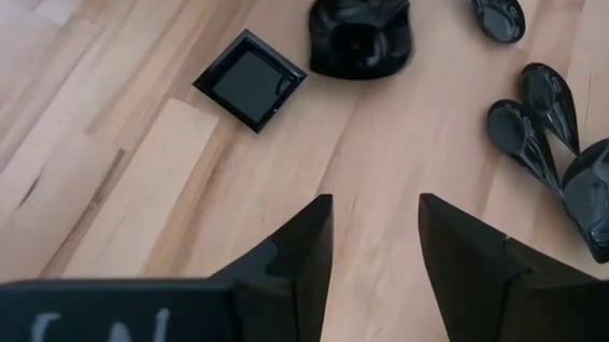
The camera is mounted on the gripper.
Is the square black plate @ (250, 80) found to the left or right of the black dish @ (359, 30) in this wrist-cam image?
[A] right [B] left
B
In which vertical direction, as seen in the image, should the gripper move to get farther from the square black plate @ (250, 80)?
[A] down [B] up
A
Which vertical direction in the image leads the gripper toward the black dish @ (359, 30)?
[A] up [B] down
A
